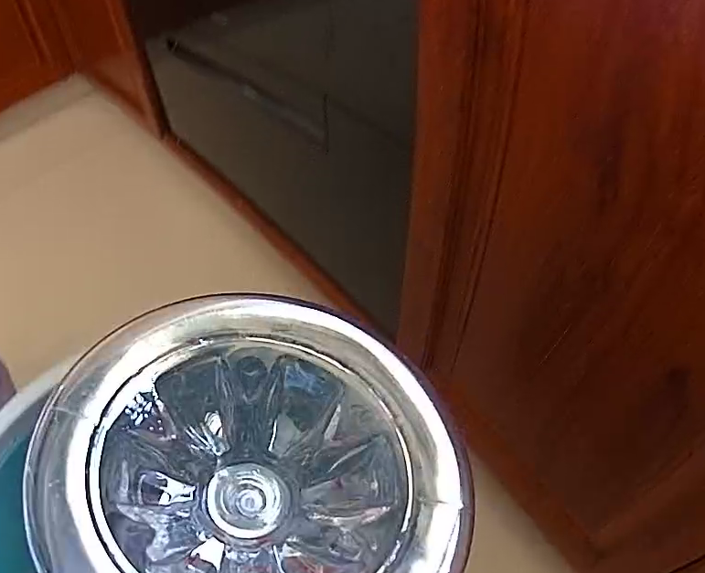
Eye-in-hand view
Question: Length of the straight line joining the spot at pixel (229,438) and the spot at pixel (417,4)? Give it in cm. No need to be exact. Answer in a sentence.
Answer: Going straight from the spot at pixel (229,438) to the spot at pixel (417,4) covers 34 cm.

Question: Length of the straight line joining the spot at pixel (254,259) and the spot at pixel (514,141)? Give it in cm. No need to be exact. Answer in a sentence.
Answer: Going straight from the spot at pixel (254,259) to the spot at pixel (514,141) covers 59 cm.

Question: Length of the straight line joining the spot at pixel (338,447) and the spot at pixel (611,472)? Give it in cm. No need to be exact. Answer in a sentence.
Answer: Going straight from the spot at pixel (338,447) to the spot at pixel (611,472) covers 41 cm.

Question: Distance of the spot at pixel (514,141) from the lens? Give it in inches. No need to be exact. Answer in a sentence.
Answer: The range from the camera to the spot at pixel (514,141) is 13 in.

